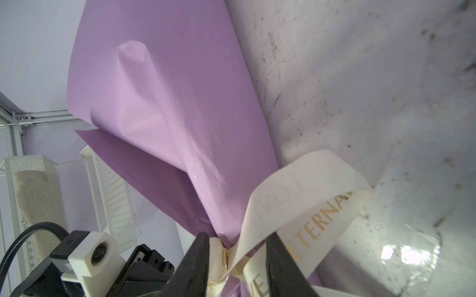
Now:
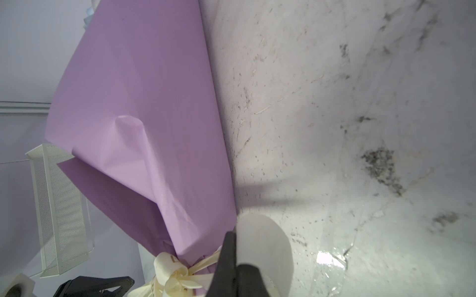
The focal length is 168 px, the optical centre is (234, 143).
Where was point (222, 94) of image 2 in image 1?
[243, 52]
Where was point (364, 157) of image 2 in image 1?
[472, 68]
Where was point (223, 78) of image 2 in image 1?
[242, 31]
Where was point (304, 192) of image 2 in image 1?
[361, 146]
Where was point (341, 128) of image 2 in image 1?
[423, 34]
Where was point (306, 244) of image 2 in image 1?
[367, 216]
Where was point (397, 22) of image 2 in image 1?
out of view
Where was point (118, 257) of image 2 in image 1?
[162, 243]
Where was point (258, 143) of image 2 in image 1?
[291, 97]
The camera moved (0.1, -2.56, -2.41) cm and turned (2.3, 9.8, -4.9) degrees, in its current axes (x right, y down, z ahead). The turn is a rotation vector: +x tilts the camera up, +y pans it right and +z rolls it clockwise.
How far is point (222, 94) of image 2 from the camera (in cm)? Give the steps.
Same point in image 1: (243, 52)
Lens distortion: small, but non-square pixels can throw off triangulation
Depth: about 19.3 cm
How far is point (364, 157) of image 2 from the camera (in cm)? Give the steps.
Same point in image 1: (472, 68)
Lens distortion: small
Without the rotation = (472, 68) rotated by (-2.3, -9.8, 4.9) degrees = (404, 104)
Disparity in y = 104 - 157 = -53 px
Pixels from centre = 104 - 143 = -39 px
Depth = (focal length * move down - pixels from centre * move ahead) / disparity = (168 * (-2.56) - (-39) * (-2.41)) / (-53) = (-430.08 - 93.99) / (-53) = -524.07 / (-53) = 9.9 cm
